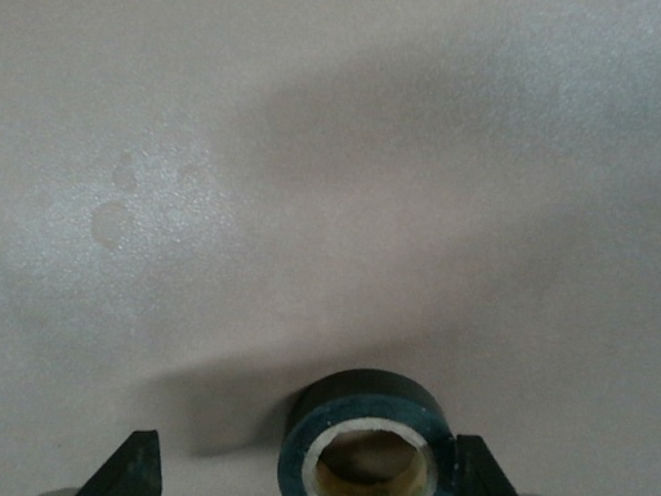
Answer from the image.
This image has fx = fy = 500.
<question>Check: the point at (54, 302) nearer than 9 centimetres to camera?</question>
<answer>No.</answer>
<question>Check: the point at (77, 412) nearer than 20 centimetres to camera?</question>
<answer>Yes.</answer>
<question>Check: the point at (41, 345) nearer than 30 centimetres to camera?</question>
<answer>Yes.</answer>
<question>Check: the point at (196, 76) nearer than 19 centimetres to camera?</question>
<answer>Yes.</answer>
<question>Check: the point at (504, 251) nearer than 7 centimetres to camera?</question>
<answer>No.</answer>
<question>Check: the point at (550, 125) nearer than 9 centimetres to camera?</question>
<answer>No.</answer>
